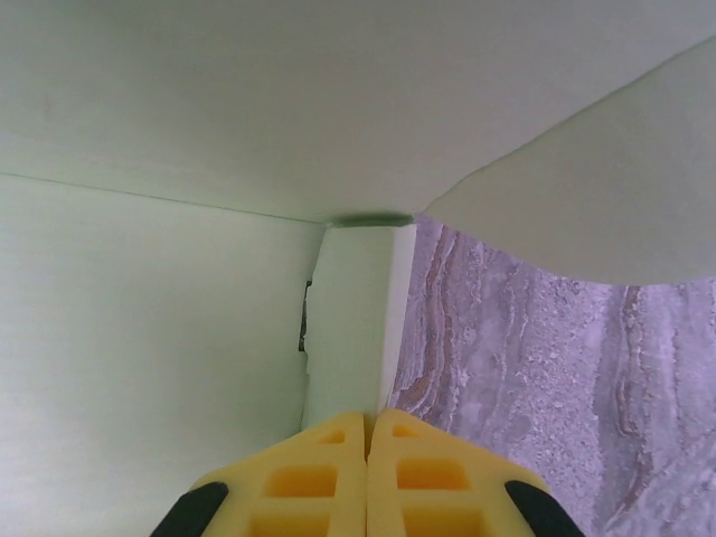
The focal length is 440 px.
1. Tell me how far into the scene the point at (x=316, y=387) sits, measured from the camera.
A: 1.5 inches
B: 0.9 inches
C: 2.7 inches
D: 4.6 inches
D
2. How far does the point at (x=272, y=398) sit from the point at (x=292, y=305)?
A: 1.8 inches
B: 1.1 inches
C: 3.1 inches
B
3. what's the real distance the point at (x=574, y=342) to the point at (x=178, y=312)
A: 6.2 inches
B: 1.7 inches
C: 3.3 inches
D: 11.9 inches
A
